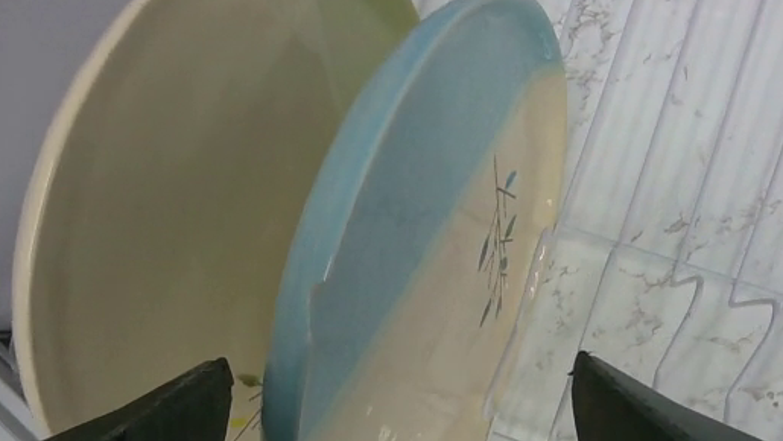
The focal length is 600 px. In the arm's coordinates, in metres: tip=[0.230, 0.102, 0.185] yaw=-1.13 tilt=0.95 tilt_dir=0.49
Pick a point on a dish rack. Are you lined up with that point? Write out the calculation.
Dish rack: at (716, 266)
Going straight down, the gripper lands at: (410, 366)
Offset right in the picture ≈ 0.152 m
Offset up in the picture ≈ 0.044 m
Picture right, in the arm's axes = (cos(yaw), sin(yaw)) = (cos(-1.13), sin(-1.13)) = (0.427, -0.904)
Picture up, in the arm's axes = (-sin(yaw), cos(yaw)) = (0.904, 0.427)
Move = offset right × picture right + offset up × picture up = 0.152 × (0.427, -0.904) + 0.044 × (0.904, 0.427) = (0.105, -0.119) m
Goal = tip + move = (0.230, 0.102) + (0.105, -0.119) = (0.335, -0.017) m
Length of the move = √(0.105² + (-0.119)²) = 0.159 m
Lined up (within 0.02 m)? 0.159 ≥ 0.02, so no
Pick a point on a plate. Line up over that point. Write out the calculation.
Plate: at (412, 277)
Going straight down, the gripper lands at: (410, 366)
Offset right in the picture ≈ 0.003 m
Offset up in the picture ≈ 0.026 m
Picture right, in the arm's axes = (cos(yaw), sin(yaw)) = (cos(-1.13), sin(-1.13)) = (0.427, -0.904)
Picture up, in the arm's axes = (-sin(yaw), cos(yaw)) = (0.904, 0.427)
Move = offset right × picture right + offset up × picture up = 0.003 × (0.427, -0.904) + 0.026 × (0.904, 0.427) = (0.025, 0.008) m
Goal = tip + move = (0.230, 0.102) + (0.025, 0.008) = (0.255, 0.110) m
Length of the move = √(0.025² + 0.008²) = 0.026 m
Already lined up (within 0.02 m)? 0.026 ≥ 0.02, so no
